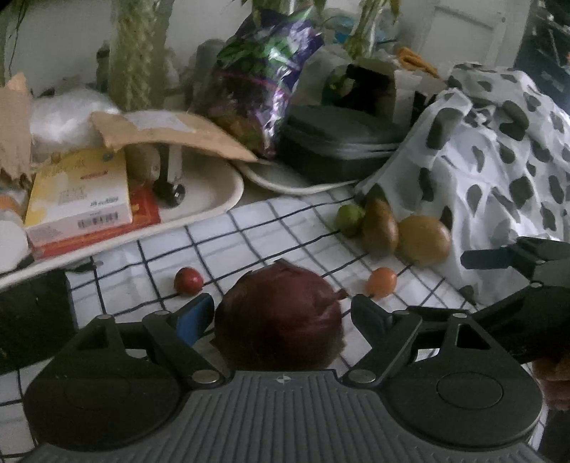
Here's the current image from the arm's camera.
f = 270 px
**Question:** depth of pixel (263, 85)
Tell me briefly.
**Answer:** Roughly 273 millimetres.

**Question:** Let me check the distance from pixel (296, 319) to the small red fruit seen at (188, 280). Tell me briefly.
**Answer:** Just about 104 millimetres.

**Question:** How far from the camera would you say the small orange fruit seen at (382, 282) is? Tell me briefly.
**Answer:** 223 millimetres or so.

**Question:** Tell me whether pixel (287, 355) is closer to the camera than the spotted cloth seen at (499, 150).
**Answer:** yes

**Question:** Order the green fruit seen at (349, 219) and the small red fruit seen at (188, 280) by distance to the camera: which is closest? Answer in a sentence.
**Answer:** The small red fruit is nearer.

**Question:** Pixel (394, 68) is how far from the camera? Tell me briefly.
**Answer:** Around 372 millimetres.

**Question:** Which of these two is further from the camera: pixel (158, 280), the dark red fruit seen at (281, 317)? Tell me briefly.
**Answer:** Pixel (158, 280), I'd say.

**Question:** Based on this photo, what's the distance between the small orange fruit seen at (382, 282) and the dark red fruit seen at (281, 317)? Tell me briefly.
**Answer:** ~140 millimetres

